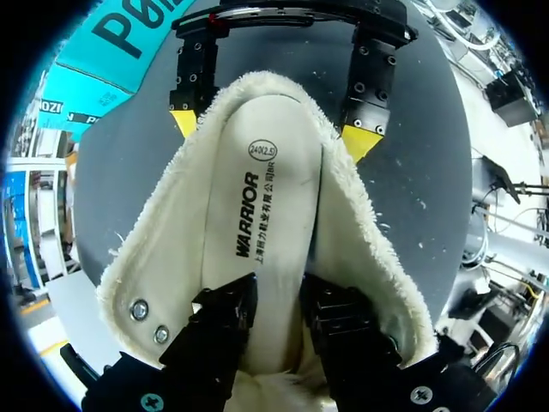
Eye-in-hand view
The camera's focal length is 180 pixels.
Quick one: depth of the surface at column 292, row 147?

96 mm

Checking: how far is the surface at column 185, row 95 from my camera right now?

76 mm

Give me the direct distance from the surface at column 292, row 147 to the surface at column 133, row 184.

166 mm

Compute the depth difference, the surface at column 139, row 179 minus the surface at column 316, row 77.

29 mm

Check whether the surface at column 133, row 184 lies at a greater depth than the surface at column 190, row 250. True or false?

true

